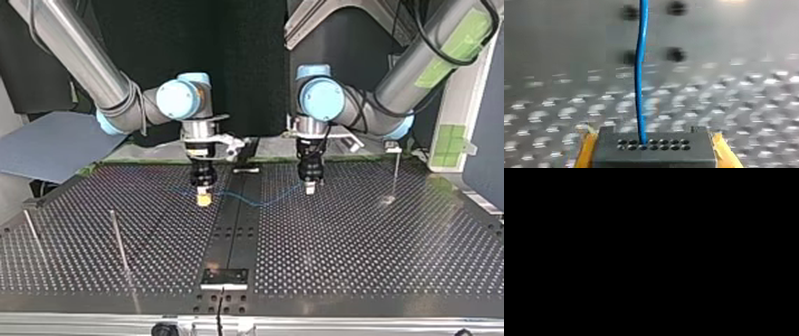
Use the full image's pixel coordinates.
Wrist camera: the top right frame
| the spot at x=532, y=87 camera depth | 22 centimetres |
| distance the spot at x=666, y=41 to the spot at x=532, y=87 | 9 centimetres |
| measured depth of the spot at x=559, y=138 | 24 centimetres |
| estimated 3D distance, the spot at x=522, y=81 to the spot at x=545, y=6 | 5 centimetres |
| viewer distance to the spot at x=714, y=107 | 25 centimetres |
